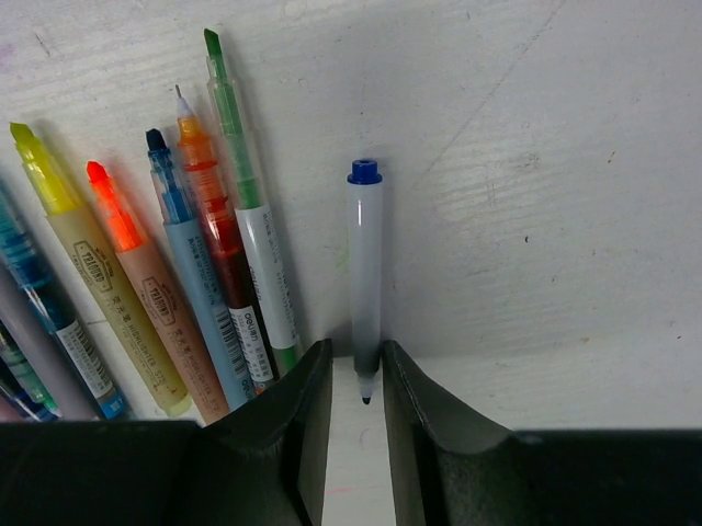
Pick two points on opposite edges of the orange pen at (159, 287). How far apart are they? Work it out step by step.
Physical span ≈ 1.1 cm
Endpoints: (140, 298), (173, 280)
Span in the image = √((173 - 140)² + (298 - 280)²) = 38 px
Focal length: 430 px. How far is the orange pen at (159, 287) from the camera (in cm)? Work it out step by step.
Depth = focal length × physical span / span in the image = 430 × 1.1 / 38 = 12.4 cm
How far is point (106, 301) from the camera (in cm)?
13.4
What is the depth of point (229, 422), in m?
0.079
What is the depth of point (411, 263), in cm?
13.5
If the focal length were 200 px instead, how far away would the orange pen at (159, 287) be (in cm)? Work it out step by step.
Depth = focal length × physical span / span in the image = 200 × 1.1 / 38 = 5.8 cm
